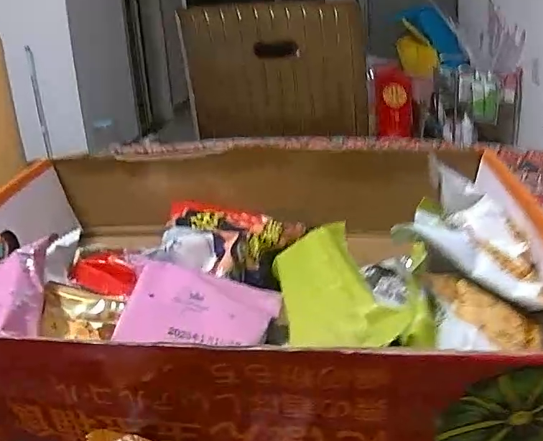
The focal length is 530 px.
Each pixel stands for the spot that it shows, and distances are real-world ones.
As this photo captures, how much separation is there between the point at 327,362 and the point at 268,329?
8.0cm

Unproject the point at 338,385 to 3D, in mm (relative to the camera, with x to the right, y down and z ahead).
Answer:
(22, 52, 165)

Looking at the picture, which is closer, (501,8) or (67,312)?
(67,312)

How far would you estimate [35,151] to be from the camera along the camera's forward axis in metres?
2.778

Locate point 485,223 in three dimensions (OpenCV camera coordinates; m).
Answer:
(0.101, -0.002, 0.241)

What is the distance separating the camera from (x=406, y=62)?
8.368 feet

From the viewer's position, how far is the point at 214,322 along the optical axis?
22.4cm

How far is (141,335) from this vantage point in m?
0.210

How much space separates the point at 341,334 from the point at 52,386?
0.111 meters

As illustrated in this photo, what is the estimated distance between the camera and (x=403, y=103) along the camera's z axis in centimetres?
183.7

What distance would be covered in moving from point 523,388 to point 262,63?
3.361ft

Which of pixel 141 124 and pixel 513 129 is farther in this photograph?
pixel 141 124

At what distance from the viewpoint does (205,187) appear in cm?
38.9

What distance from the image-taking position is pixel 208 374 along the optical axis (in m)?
0.168

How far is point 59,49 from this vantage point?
2.550 metres

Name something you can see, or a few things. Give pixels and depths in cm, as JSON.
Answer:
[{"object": "red cardboard box", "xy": [170, 401], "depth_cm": 17.7}]

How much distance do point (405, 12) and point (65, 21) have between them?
172.3 cm

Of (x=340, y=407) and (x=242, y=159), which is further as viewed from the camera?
(x=242, y=159)
